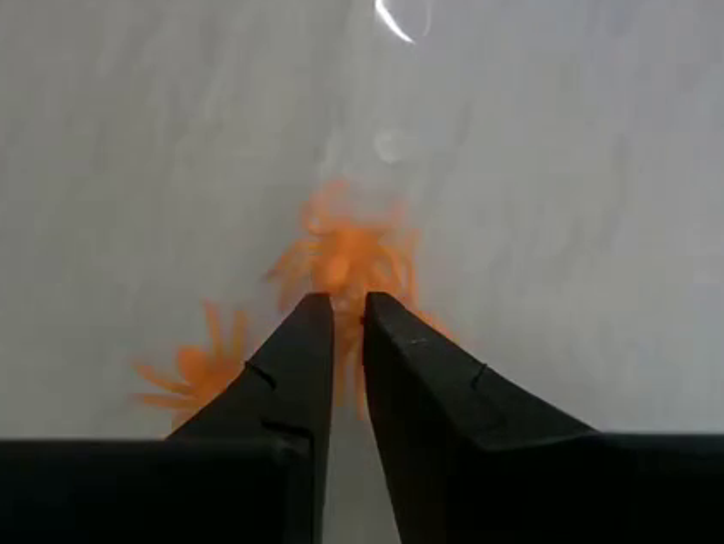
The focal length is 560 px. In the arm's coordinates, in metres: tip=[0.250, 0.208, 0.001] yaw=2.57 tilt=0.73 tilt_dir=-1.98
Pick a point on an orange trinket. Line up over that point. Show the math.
Orange trinket: at (347, 253)
Where the gripper would land: (360, 333)
Error right in the image ~ -0.002 m
Error up in the image ~ 0.016 m
Image right, in the arm's axes = (cos(yaw), sin(yaw)) = (cos(2.57), sin(2.57)) = (-0.841, 0.541)
Image up, in the arm's axes = (-sin(yaw), cos(yaw)) = (-0.541, -0.841)
Move = error right * image right + error up * image up = -0.002 * (-0.841, 0.541) + 0.016 * (-0.541, -0.841) = (-0.007, -0.015) m
Target = tip + move = (0.250, 0.208) + (-0.007, -0.015) = (0.243, 0.193) m
Distance to move = sqrt((-0.007)**2 + (-0.015)**2) = 0.017 m
Lined up before the move (within 0.02 m)? 0.017 < 0.02, so yes
